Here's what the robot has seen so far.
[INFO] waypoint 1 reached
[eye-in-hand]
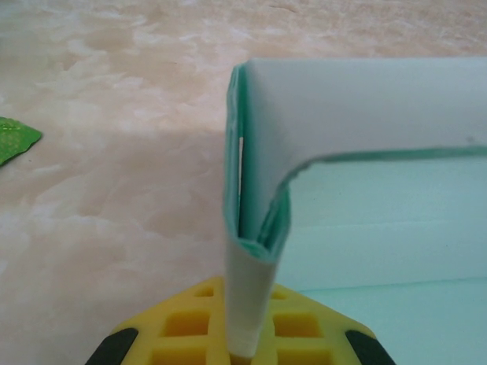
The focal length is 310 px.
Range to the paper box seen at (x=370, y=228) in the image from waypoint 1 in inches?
4.2 in
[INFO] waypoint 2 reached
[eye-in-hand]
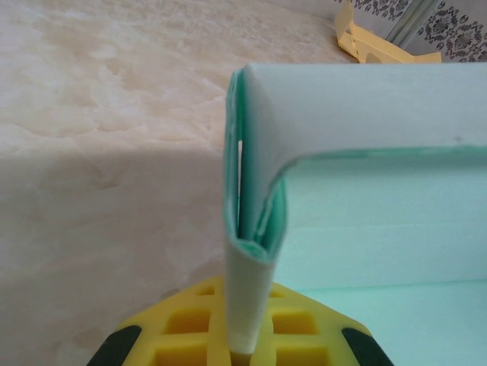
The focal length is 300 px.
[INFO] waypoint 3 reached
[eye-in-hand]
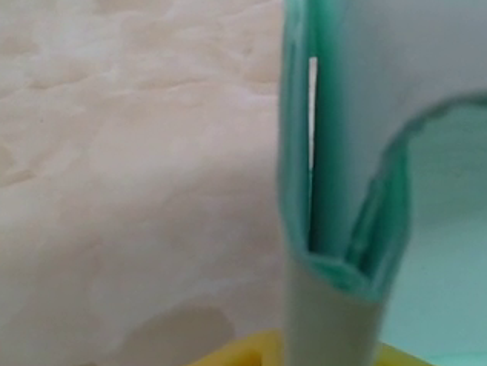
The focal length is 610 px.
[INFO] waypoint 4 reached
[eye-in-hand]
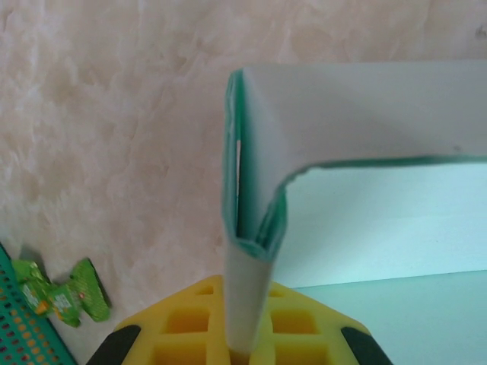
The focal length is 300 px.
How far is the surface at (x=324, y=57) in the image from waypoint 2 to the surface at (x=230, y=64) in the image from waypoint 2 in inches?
7.4 in
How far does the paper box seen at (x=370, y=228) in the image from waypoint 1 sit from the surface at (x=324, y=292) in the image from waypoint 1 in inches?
1.8 in
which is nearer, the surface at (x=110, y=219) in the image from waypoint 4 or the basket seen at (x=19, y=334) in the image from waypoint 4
the surface at (x=110, y=219) in the image from waypoint 4
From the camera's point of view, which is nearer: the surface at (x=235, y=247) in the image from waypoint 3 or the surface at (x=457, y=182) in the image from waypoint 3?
the surface at (x=457, y=182) in the image from waypoint 3
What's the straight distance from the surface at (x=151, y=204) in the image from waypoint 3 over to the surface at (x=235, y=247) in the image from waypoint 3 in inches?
1.1 in
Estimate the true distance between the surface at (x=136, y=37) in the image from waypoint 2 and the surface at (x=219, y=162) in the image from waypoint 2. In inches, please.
6.2 in
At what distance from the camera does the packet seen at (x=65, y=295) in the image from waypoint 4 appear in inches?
12.8 in
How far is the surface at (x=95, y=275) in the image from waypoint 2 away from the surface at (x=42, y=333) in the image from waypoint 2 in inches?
1.1 in
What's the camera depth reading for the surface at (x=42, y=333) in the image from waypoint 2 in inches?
4.3 in
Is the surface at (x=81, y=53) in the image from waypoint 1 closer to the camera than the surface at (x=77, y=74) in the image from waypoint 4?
yes
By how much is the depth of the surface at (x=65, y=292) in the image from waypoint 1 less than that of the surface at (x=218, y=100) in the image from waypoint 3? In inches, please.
3.0 in
